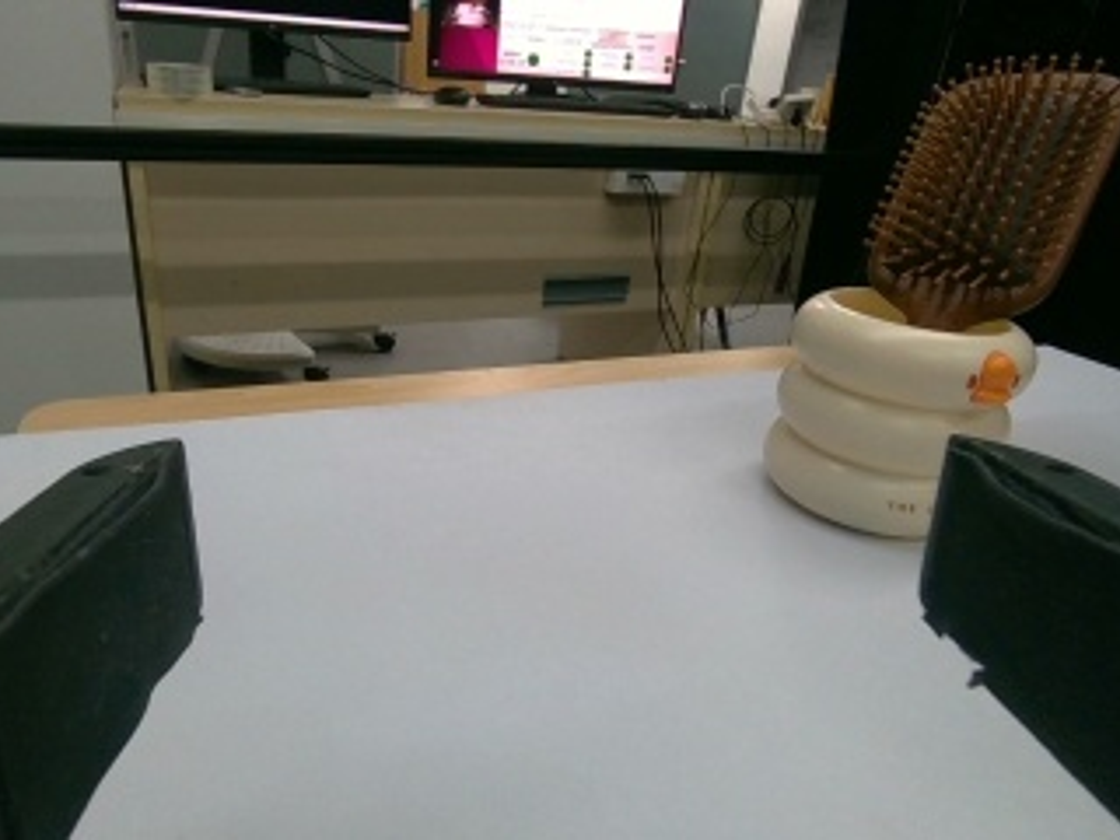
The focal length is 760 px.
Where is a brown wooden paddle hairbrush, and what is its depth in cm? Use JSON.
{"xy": [1020, 131], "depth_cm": 34.3}
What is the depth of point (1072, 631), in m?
0.070
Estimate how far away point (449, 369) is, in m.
2.134
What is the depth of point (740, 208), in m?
1.678
